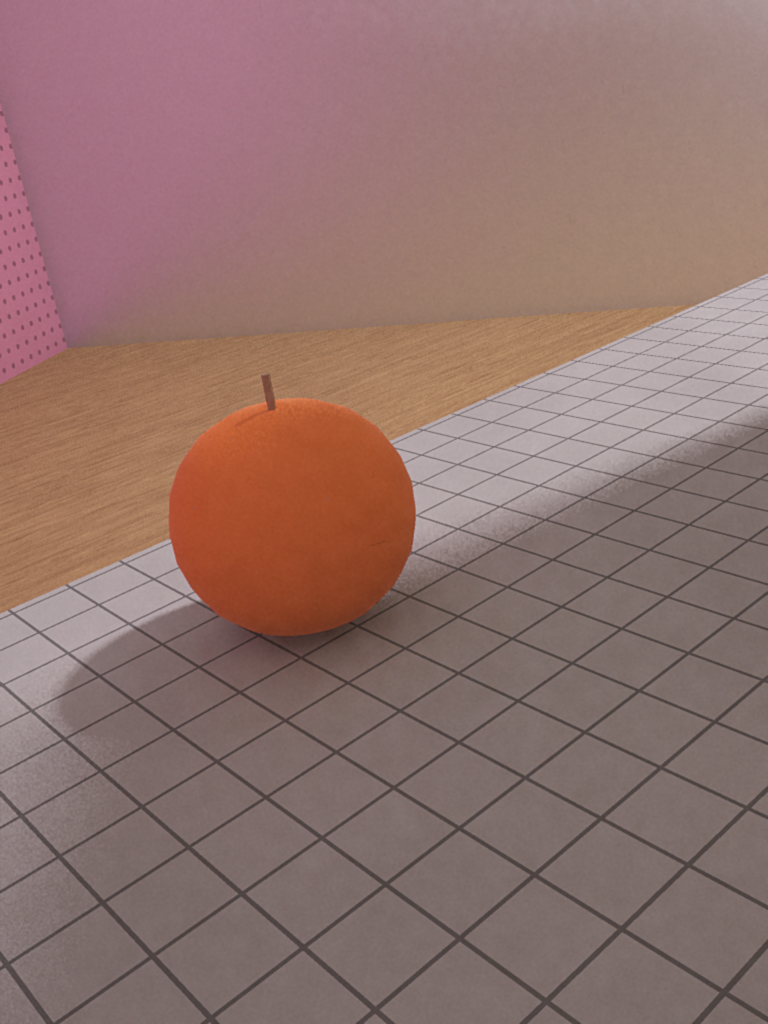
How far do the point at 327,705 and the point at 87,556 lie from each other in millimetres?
1886

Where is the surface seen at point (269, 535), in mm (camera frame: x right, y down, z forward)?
(-29, 6, 265)

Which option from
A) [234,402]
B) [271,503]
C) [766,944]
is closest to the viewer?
[766,944]

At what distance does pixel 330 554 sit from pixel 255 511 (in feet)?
0.073

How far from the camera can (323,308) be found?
3475mm

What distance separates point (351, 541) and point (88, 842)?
0.313 ft

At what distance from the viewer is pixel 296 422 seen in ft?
0.912

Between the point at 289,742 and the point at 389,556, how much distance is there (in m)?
0.057

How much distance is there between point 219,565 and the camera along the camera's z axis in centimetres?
27.2

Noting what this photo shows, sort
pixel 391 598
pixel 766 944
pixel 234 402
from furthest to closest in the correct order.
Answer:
1. pixel 234 402
2. pixel 391 598
3. pixel 766 944

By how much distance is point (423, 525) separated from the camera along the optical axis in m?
0.359

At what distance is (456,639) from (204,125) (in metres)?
3.344

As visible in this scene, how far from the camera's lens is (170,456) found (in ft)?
8.354

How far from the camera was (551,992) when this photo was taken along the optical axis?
17.8cm

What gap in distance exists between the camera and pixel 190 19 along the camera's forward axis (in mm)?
3193

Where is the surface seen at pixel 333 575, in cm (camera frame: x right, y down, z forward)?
(-1.3, 1.7, 27.1)

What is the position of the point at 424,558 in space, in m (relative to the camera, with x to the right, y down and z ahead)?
(0.013, 0.015, 0.336)

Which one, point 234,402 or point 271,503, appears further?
point 234,402

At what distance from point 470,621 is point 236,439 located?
0.084 meters

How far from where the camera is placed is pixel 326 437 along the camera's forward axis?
10.82 inches

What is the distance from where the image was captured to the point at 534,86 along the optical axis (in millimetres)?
2994
